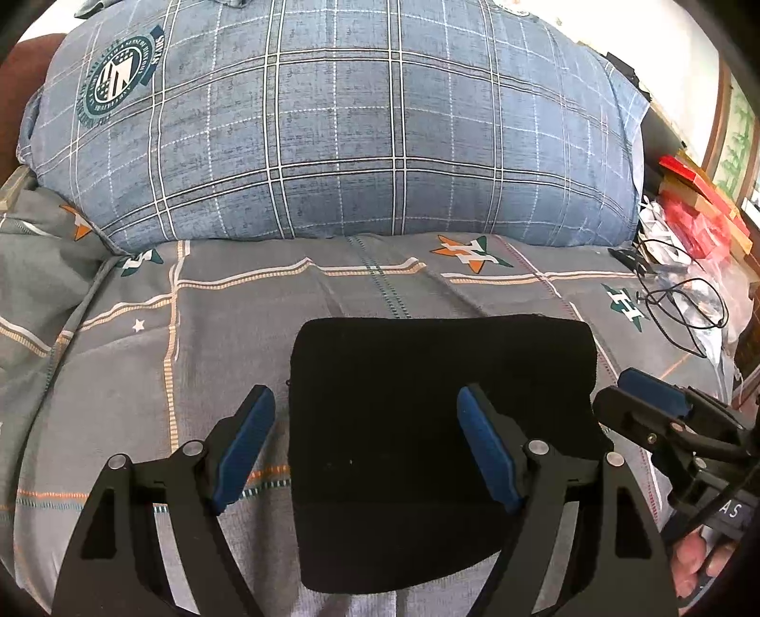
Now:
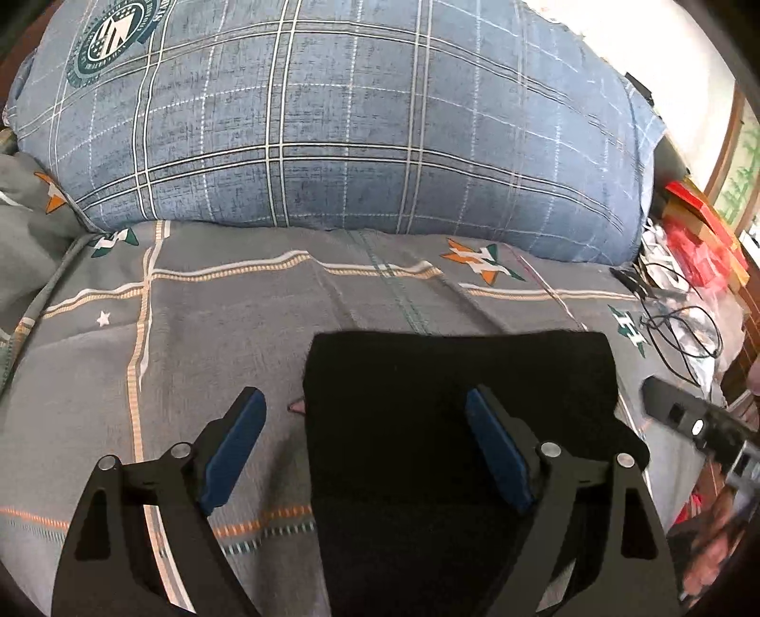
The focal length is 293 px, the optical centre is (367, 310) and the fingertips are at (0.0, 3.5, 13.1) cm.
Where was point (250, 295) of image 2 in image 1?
[263, 298]
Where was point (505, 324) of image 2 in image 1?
[481, 307]
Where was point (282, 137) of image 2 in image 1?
[280, 160]
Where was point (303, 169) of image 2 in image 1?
[301, 186]
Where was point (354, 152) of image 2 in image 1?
[344, 166]
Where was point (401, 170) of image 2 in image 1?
[388, 178]
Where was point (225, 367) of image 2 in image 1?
[244, 355]
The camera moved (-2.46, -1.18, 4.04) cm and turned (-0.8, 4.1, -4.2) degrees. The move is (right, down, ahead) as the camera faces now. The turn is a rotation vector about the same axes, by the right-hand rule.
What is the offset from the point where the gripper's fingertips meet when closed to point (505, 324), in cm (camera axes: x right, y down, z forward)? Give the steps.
Same point in image 1: (481, 307)
Lens distortion: too large to triangulate
Depth by eye ≈ 25.0 cm
Right of the camera ≈ 12.8 cm
Down from the camera ≈ 1.4 cm
From the fingertips = (right, down, depth) - fingertips = (12.8, 1.4, 25.0) - (0.0, 3.5, 13.1) = (12.8, -2.1, 11.9) cm
Is that point where the fingertips would close? no
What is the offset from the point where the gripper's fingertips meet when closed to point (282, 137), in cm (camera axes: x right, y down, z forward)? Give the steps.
Same point in image 1: (280, 160)
Lens distortion: too large to triangulate
Depth by eye ≈ 26.0 cm
Right of the camera ≈ -8.8 cm
Down from the camera ≈ -18.1 cm
From the fingertips = (right, down, depth) - fingertips = (-8.8, -18.1, 26.0) - (0.0, 3.5, 13.1) = (-8.8, -21.6, 12.9) cm
Is that point where the fingertips would close? no
